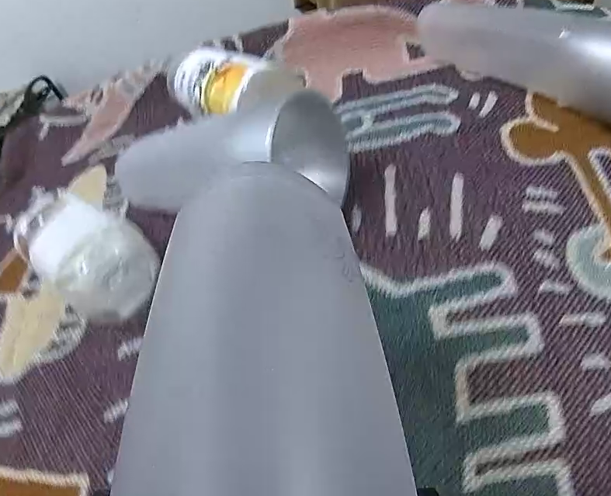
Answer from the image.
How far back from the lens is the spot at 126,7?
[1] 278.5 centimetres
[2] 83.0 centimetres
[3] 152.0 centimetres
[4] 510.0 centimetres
3
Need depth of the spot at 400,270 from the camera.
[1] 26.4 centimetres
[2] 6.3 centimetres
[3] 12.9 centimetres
1
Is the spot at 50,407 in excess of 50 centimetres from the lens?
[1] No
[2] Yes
1
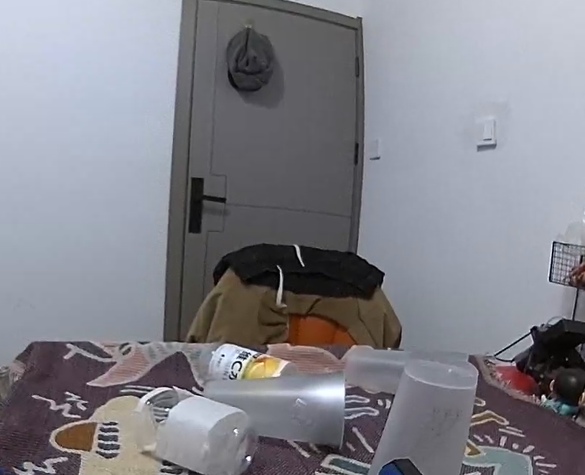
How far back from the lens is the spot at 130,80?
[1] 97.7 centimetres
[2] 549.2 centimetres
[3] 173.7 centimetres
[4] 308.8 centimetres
3
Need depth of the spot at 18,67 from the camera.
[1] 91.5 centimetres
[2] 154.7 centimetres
2
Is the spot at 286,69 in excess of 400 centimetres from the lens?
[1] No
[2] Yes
1
